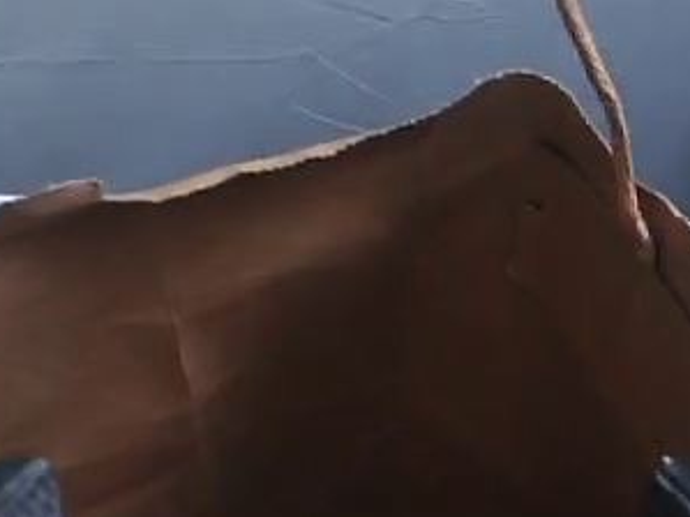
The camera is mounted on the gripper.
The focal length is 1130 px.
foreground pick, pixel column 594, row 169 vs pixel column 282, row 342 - Pixel column 594, row 169.
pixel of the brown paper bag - column 291, row 375
